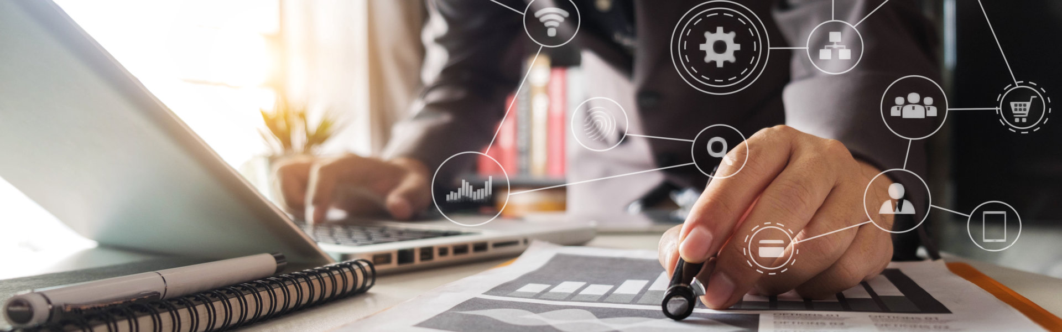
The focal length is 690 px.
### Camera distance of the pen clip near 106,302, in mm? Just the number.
276

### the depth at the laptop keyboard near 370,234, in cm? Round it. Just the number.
55

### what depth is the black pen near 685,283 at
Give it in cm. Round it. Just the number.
32

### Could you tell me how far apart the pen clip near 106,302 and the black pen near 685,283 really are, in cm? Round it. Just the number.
25

